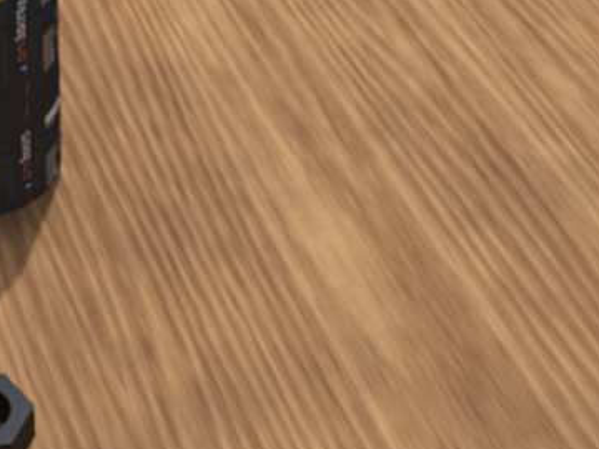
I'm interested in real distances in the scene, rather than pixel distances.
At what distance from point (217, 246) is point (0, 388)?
123 millimetres

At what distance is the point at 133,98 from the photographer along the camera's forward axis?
700 mm

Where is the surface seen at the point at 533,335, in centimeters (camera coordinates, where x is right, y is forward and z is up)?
(9.0, 61.5, -4.3)

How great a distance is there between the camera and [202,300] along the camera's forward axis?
0.612 m

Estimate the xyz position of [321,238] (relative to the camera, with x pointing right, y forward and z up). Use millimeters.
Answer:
(9, 644, -6)

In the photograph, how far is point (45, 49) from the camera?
1.949 feet

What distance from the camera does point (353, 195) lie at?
0.665 m

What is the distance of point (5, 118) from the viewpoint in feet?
1.958

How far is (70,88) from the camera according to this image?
2.301 feet

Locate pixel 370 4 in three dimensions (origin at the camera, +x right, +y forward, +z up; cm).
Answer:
(3.5, 76.9, 10.8)

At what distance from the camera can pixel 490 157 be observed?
69.1 cm

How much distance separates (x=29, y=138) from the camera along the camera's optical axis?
61.2 centimetres

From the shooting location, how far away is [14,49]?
57.7 centimetres
